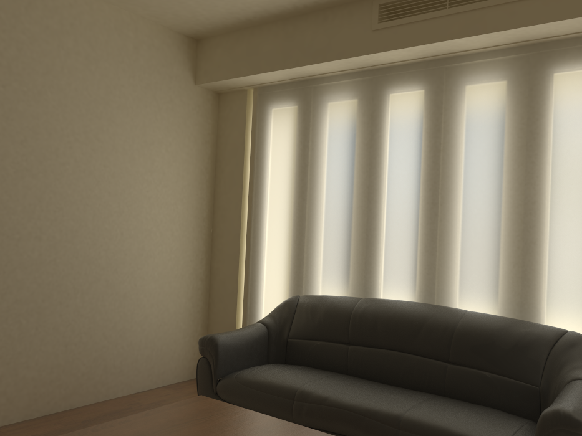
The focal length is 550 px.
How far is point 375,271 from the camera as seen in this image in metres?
4.04

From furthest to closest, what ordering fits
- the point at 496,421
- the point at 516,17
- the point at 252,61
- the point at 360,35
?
the point at 252,61 → the point at 360,35 → the point at 516,17 → the point at 496,421

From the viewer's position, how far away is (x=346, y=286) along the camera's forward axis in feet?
13.7

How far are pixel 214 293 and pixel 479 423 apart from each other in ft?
9.35

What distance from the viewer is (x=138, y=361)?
4.44 m

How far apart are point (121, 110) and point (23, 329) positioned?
5.72 feet

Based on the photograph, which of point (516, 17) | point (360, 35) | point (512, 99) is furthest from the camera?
point (360, 35)

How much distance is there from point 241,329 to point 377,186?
1.42m

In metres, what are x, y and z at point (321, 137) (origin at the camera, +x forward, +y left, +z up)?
(4.38, -0.24, 0.64)

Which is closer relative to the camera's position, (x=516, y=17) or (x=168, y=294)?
(x=516, y=17)

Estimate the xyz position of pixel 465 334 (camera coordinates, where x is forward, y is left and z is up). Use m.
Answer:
(3.22, -1.01, -0.68)

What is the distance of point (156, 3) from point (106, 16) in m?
0.39

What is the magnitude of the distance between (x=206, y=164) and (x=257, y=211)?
0.70 meters

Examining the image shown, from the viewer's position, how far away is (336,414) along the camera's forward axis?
117 inches

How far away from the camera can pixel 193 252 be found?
4.89m

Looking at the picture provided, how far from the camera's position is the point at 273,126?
4.68m

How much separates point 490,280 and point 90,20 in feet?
10.9

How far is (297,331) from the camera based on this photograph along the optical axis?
3907 millimetres

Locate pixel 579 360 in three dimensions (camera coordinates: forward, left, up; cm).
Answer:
(291, -151, -75)

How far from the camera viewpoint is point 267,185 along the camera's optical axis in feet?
15.4

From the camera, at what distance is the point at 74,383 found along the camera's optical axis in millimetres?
3987

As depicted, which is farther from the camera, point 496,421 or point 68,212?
point 68,212

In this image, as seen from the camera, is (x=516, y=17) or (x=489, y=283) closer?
(x=516, y=17)
